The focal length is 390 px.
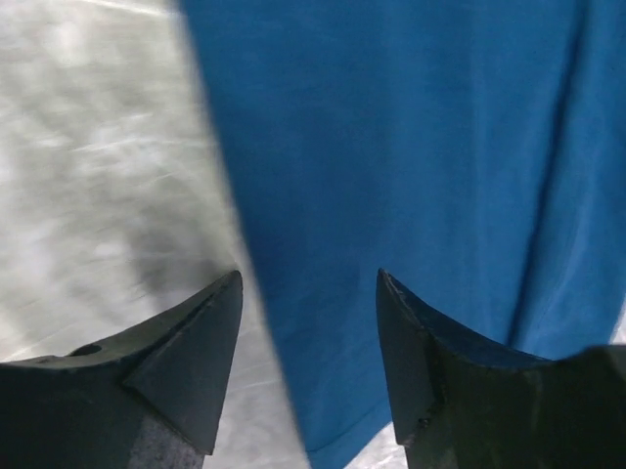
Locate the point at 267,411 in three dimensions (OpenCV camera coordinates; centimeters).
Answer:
(-2.7, 9.1, 19.5)

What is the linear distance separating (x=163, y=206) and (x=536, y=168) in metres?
0.171

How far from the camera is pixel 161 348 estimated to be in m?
0.077

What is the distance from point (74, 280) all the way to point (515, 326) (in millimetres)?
239

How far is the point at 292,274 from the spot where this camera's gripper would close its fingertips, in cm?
0.9

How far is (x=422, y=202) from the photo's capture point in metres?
0.168

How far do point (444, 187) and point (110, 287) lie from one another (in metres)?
0.139

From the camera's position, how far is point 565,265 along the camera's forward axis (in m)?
0.221

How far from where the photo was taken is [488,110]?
0.526ft

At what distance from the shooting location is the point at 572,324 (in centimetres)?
25.8

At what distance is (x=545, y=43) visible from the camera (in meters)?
0.156

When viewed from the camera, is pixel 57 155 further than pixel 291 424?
No

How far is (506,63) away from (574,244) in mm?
120

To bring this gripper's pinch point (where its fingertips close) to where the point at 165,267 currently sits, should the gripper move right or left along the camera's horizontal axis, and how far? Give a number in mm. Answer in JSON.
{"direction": "left", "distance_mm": 50}

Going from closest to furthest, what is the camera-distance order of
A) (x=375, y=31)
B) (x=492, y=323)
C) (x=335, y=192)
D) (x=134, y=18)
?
(x=134, y=18), (x=375, y=31), (x=335, y=192), (x=492, y=323)

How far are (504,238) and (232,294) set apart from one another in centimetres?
14.7

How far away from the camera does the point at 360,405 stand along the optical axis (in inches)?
8.61

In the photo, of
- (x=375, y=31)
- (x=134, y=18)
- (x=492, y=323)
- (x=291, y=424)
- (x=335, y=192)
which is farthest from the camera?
(x=492, y=323)

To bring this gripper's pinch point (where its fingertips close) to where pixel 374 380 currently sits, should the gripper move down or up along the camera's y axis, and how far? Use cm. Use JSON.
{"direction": "down", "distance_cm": 6.4}

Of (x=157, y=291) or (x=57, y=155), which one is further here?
(x=157, y=291)

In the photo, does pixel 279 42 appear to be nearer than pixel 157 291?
Yes

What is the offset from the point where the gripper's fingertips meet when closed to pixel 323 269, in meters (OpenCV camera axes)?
(0.006, -0.003, 0.011)

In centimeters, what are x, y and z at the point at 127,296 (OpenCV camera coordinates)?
(-6.9, 2.3, 13.7)

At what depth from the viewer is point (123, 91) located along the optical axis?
109mm

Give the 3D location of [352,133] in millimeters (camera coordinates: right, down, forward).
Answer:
(11, -36, 138)

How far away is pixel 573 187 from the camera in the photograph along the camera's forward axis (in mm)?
194

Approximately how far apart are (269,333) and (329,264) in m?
0.042
